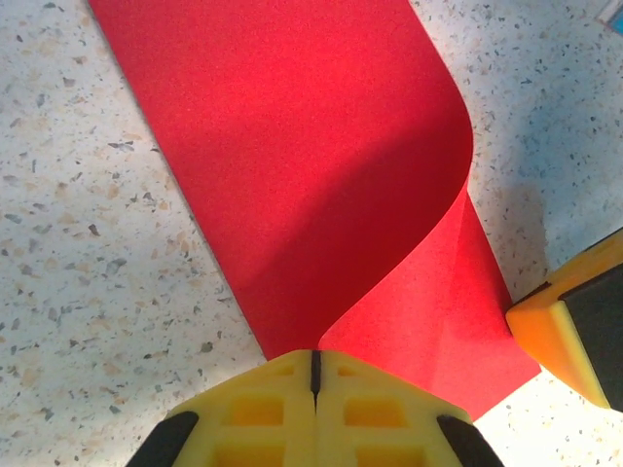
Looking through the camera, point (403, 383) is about 0.07m away.
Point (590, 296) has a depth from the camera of 0.10m.
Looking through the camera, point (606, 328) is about 0.10m away.
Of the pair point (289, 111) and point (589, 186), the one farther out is point (589, 186).
